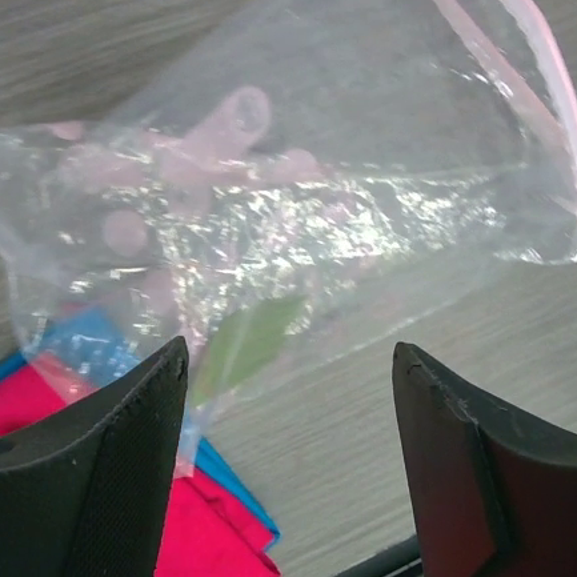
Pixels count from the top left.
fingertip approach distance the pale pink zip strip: 24.0 cm
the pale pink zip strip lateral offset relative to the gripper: 14.5 cm to the right
